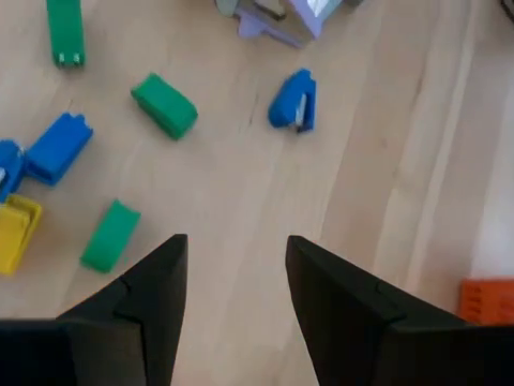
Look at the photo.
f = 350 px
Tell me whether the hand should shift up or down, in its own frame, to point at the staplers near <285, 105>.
up

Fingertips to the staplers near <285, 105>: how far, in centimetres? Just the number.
13.9

